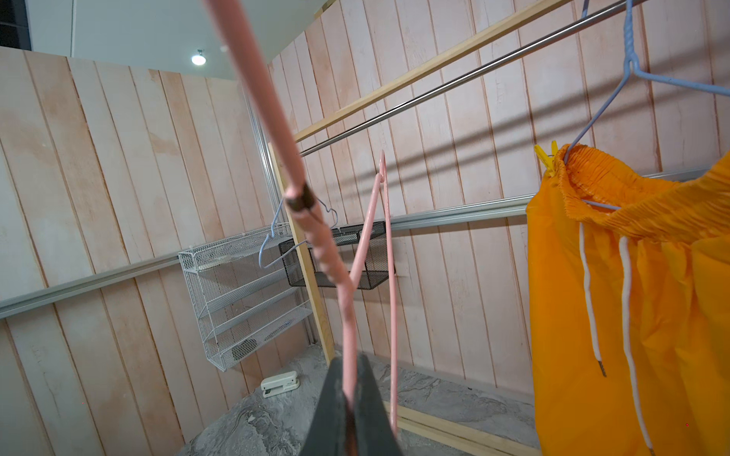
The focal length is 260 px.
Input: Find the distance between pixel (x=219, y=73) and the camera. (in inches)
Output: The camera is 31.6 inches from pixel (x=219, y=73).
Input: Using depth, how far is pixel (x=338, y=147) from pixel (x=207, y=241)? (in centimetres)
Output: It comes to 48.0 centimetres.
